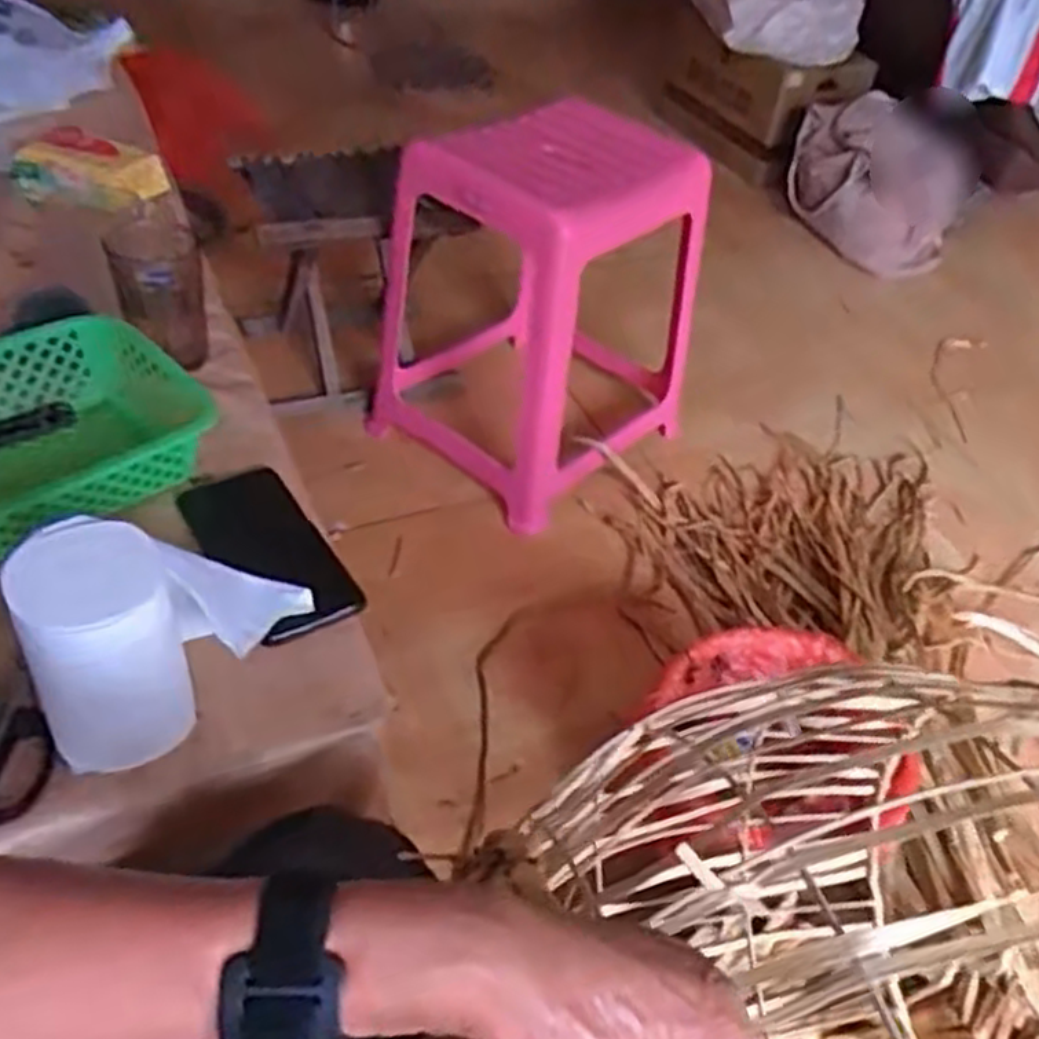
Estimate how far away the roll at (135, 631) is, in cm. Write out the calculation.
Opposite edges: (3, 602), (313, 602)
Physical size ≈ 18.0 cm
Size in the image = 313 - 3 = 310 px
Focal length ≈ 950 px
Depth = focal length * physical size / size in the image = 950 * 18.0 / 310 = 55.2 cm
